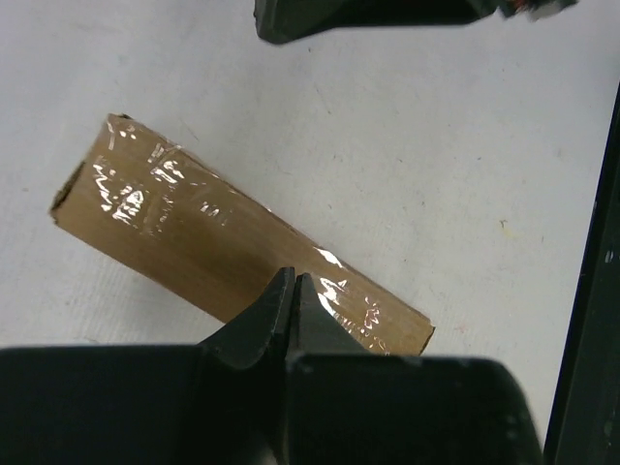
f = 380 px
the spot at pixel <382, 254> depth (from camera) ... 30 cm.
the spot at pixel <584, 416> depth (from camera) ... 36 cm.
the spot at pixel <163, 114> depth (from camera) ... 25 cm.
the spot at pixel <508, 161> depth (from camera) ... 34 cm.
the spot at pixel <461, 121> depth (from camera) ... 33 cm.
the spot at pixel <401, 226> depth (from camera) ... 31 cm.
